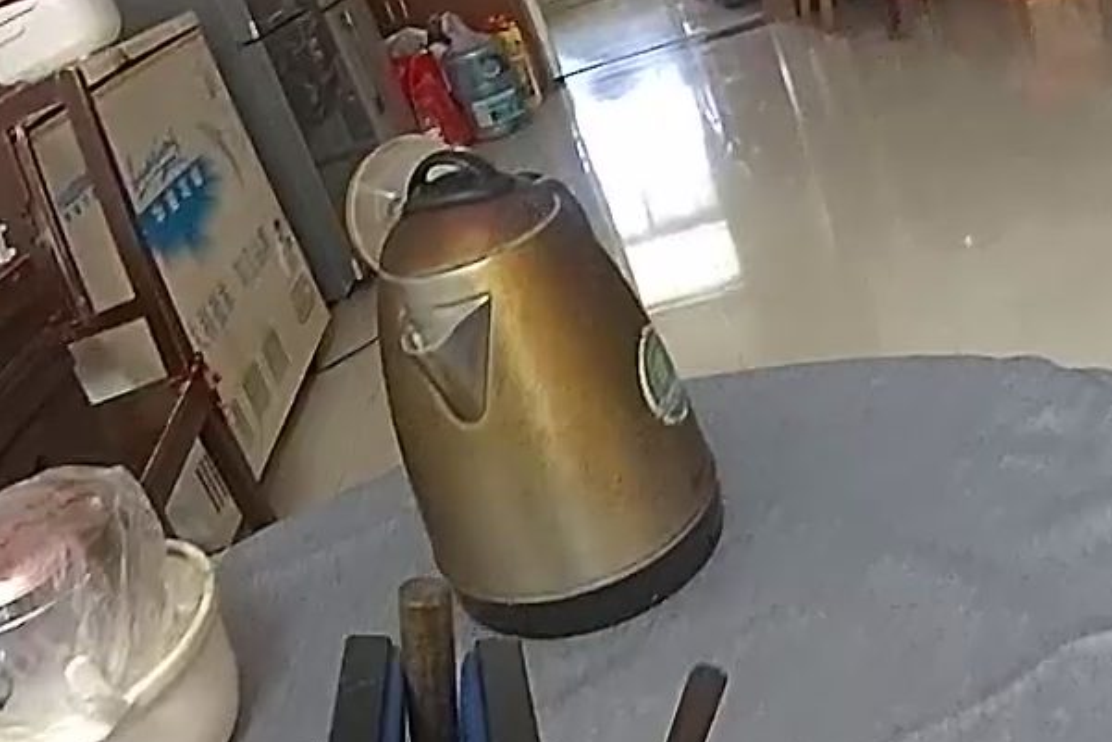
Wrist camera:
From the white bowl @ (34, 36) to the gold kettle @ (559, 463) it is 205.8cm.
